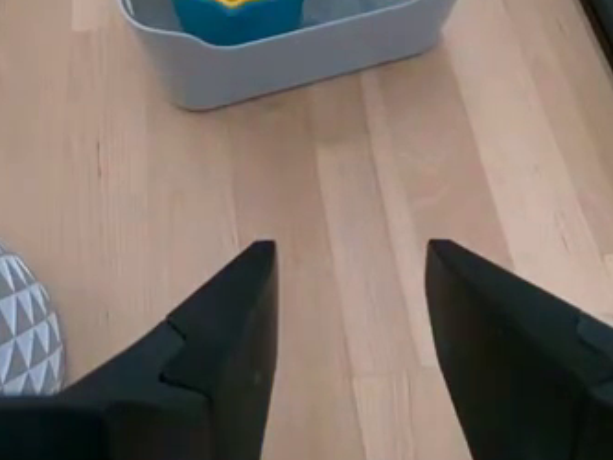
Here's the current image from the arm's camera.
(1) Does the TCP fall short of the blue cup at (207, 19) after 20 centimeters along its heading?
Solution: Yep.
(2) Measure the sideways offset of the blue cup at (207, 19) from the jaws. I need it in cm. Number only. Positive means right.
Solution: -6.2
